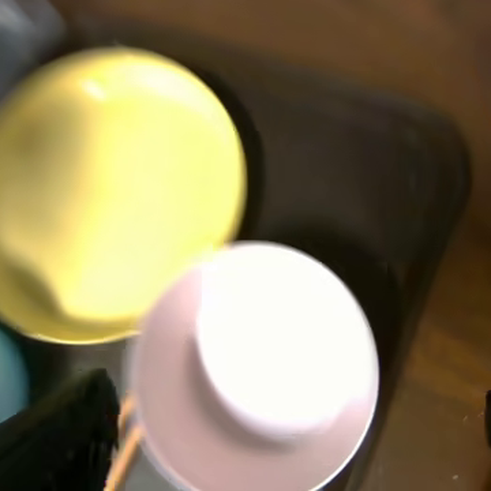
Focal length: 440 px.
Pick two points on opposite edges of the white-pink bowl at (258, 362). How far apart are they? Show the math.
Actual size: about 11.9 cm
Edge pixels: (131, 366), (378, 366)
Size in the image = 378 - 131 = 247 px
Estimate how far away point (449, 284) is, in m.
0.254
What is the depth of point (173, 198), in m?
0.284
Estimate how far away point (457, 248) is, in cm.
25.8
